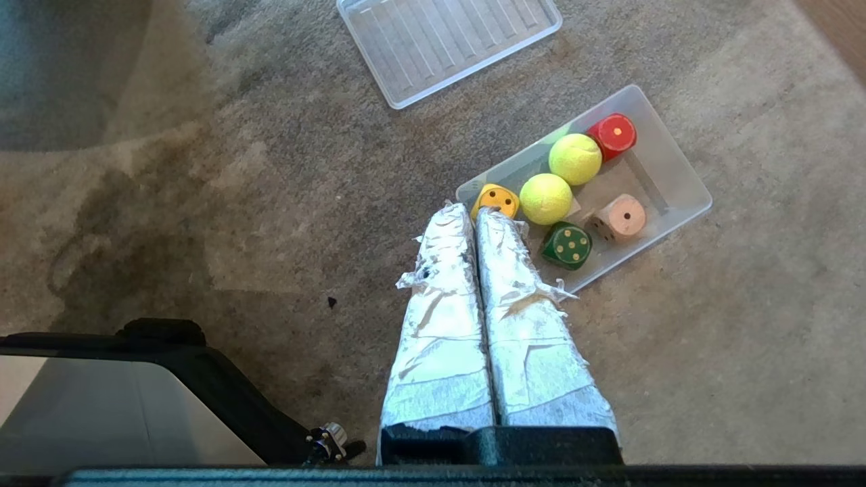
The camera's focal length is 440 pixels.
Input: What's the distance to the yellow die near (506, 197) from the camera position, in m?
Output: 0.547 meters
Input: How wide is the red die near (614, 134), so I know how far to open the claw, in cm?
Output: 5.1 centimeters
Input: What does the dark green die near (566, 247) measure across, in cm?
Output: 5.7 centimeters
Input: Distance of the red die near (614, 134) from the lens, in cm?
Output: 55.6 centimeters
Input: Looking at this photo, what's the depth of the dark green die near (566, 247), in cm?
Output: 54.2 centimeters
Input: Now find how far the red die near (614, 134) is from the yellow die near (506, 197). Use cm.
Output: 16.4 centimeters
